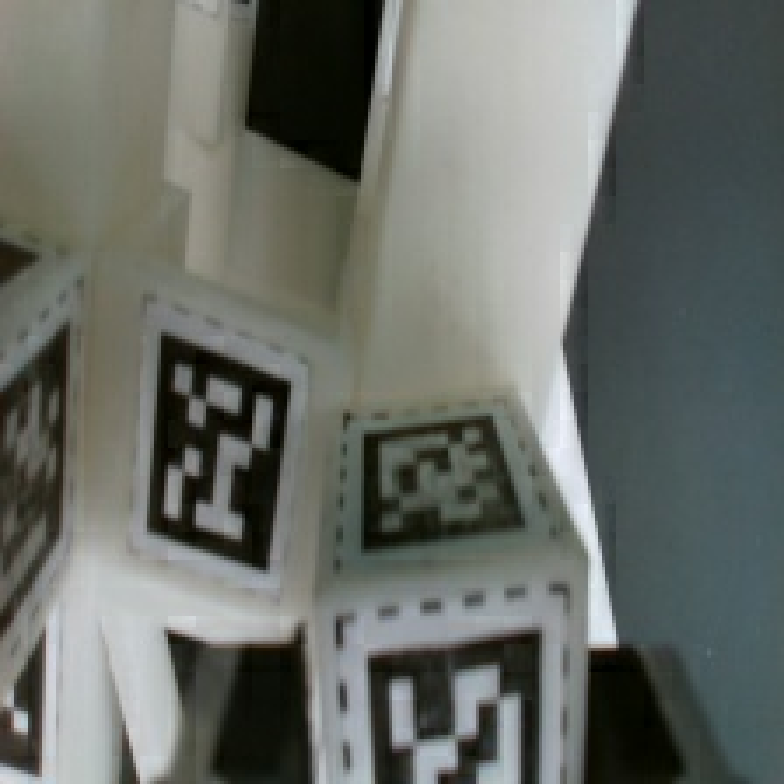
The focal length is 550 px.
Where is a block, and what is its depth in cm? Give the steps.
Position in the image: (449, 596)
Opposite edges: (320, 591), (586, 591)
Span in pixels = 586 − 320 = 266 px
Physical span ≈ 2.8 cm
Distance from the camera = focal length × physical span / span in pixels = 550 × 2.8 / 266 = 5.8 cm
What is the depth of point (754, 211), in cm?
18.9
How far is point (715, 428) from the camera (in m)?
0.204
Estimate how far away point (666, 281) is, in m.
0.192
